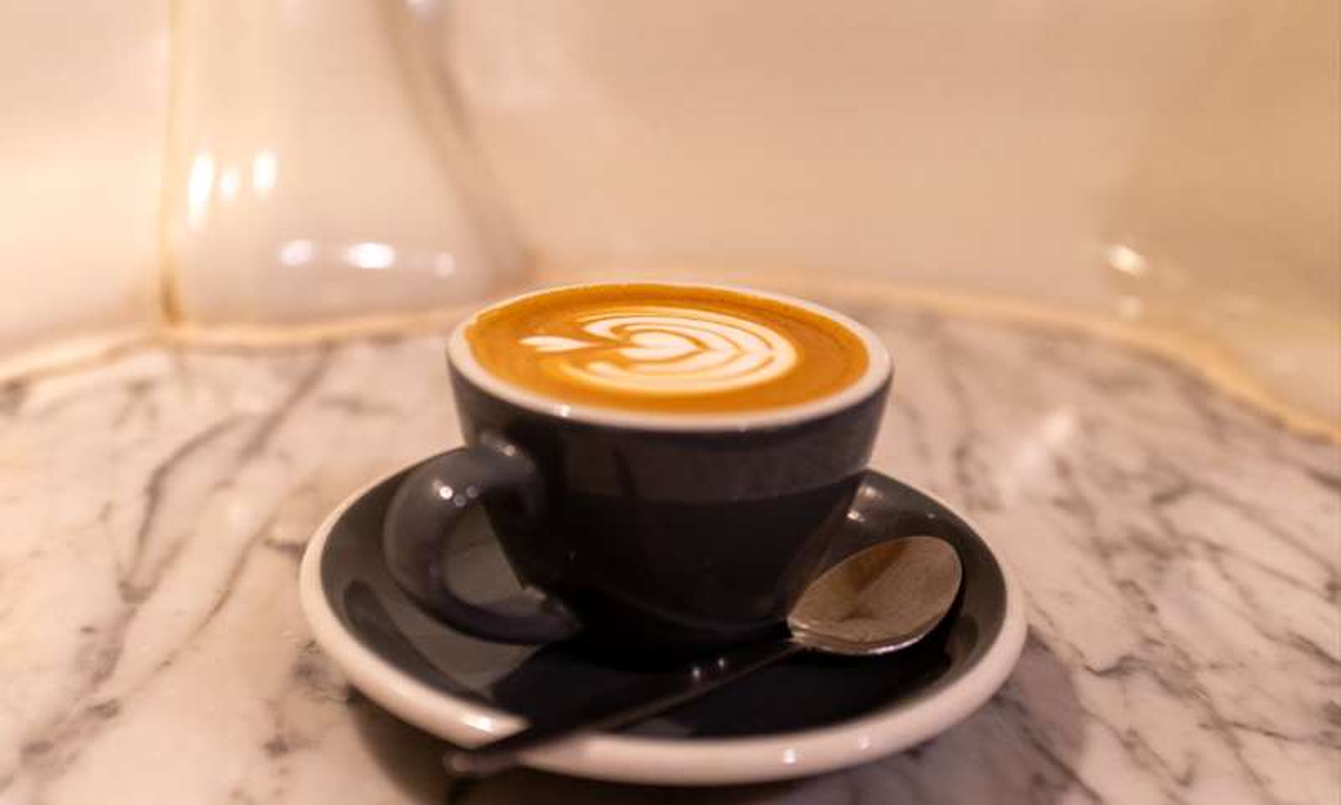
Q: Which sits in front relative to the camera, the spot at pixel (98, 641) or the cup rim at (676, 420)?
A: The cup rim at (676, 420).
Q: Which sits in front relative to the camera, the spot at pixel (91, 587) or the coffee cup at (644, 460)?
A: The coffee cup at (644, 460).
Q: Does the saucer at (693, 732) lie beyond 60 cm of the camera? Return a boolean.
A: False
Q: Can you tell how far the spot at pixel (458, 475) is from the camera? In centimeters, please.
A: 35.8 cm.
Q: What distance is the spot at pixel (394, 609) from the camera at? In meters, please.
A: 0.386 m.
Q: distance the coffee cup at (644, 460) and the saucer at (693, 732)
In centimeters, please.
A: 5.5 cm.
